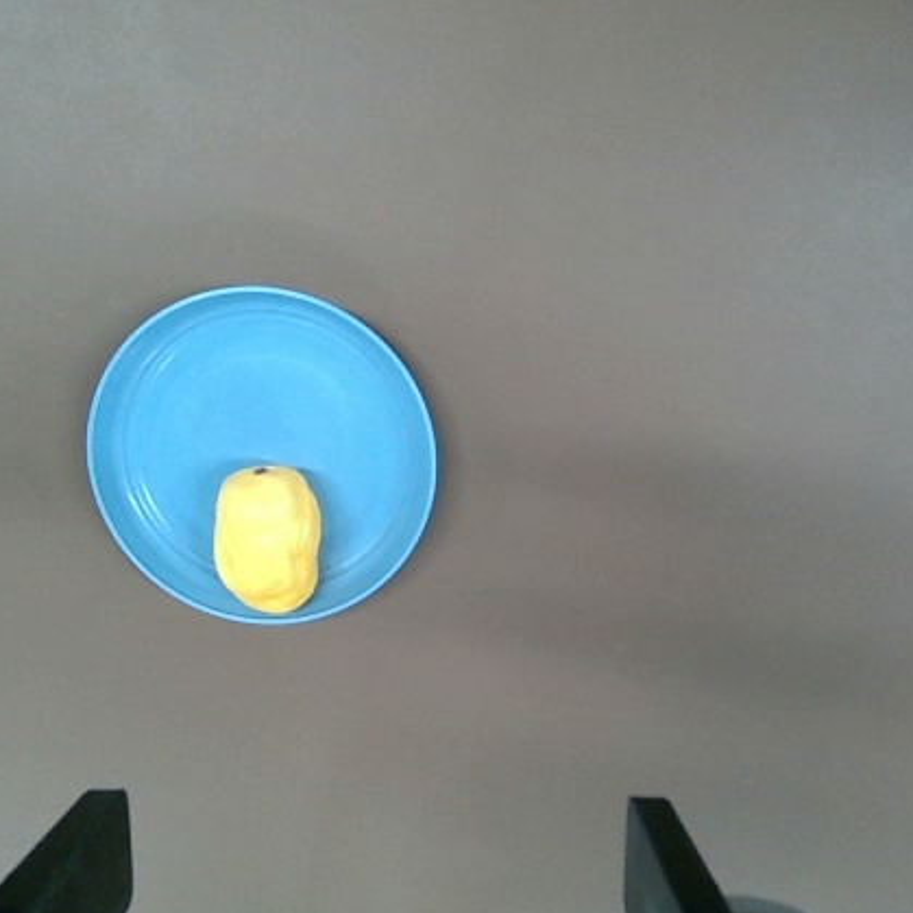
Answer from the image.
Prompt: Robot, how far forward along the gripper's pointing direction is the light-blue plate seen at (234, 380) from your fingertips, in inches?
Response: 13.2 in

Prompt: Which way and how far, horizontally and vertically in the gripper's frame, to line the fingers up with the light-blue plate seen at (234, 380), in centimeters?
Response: left 10.5 cm, up 9.3 cm

